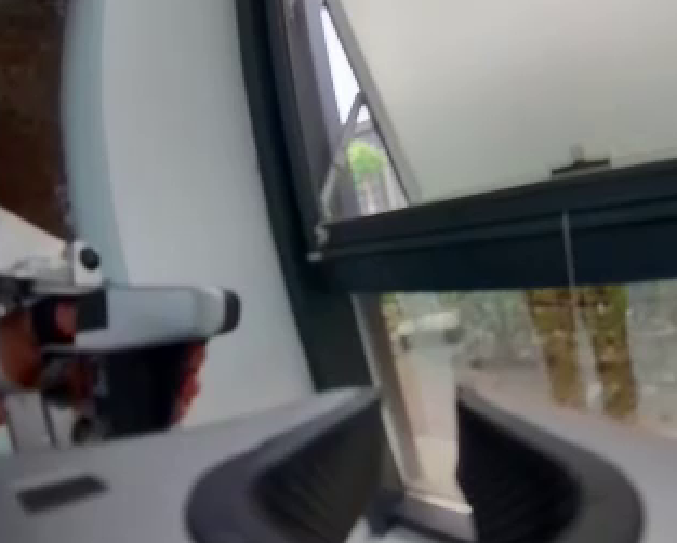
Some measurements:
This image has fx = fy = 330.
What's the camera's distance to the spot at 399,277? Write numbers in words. forty-seven centimetres
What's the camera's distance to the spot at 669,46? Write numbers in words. twenty-eight centimetres
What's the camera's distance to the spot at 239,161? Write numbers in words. fifty-five centimetres
